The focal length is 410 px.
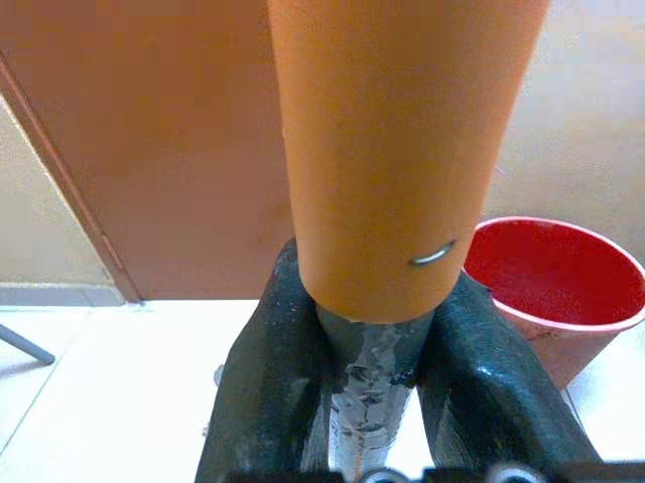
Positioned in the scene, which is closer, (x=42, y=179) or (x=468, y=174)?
(x=468, y=174)

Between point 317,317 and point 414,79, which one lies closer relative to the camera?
point 414,79

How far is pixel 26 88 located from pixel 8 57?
0.051m

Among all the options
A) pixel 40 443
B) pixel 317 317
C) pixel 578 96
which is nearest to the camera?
pixel 317 317

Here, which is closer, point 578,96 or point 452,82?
point 452,82

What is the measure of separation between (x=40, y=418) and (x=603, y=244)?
3.775 feet

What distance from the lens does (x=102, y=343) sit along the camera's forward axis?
961mm

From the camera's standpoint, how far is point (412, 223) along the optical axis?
61 millimetres

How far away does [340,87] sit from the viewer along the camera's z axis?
0.049 metres

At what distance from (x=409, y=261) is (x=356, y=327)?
13mm

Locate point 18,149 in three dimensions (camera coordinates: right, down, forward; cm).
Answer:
(-61.3, -18.6, 80.6)

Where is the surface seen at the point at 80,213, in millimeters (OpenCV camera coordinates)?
(-536, -63, 881)

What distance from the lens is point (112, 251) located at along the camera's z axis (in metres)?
0.943

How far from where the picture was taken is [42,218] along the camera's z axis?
902mm

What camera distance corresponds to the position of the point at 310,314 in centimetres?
6.7

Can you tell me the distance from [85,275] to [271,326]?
43.71 inches

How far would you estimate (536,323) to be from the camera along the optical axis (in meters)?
0.606

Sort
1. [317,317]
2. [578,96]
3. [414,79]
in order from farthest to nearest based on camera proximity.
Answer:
[578,96]
[317,317]
[414,79]

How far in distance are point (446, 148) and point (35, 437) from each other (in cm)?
105.8

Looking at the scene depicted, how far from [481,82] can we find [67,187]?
97.9cm

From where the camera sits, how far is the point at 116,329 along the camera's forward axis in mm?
990

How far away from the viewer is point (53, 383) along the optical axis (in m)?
0.897

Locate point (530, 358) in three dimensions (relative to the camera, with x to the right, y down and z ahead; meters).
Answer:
(0.031, 0.018, 0.062)
